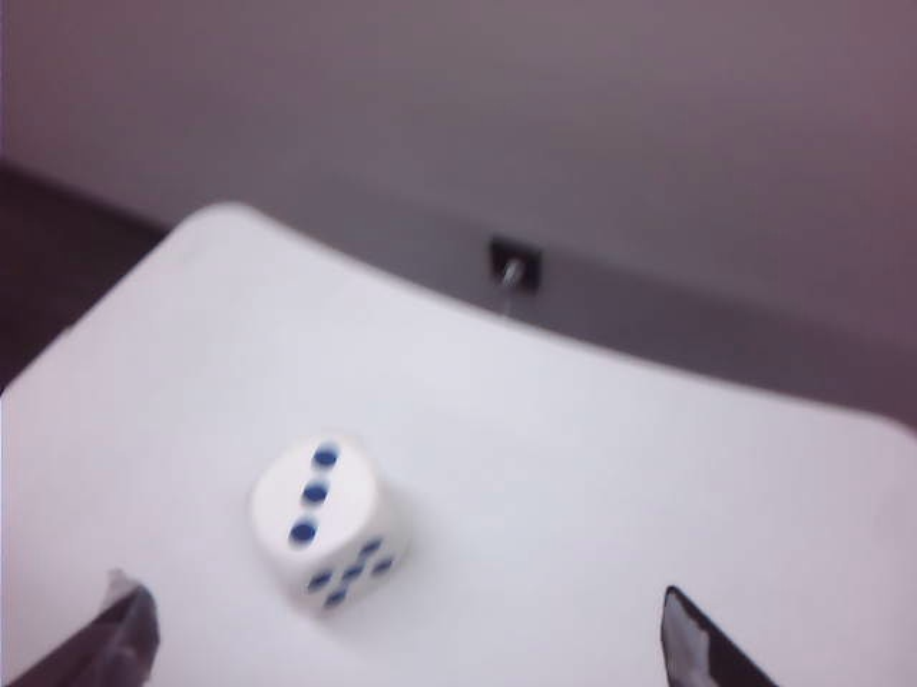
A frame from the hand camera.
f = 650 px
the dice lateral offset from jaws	7.8 centimetres to the left
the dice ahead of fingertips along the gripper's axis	21.2 centimetres
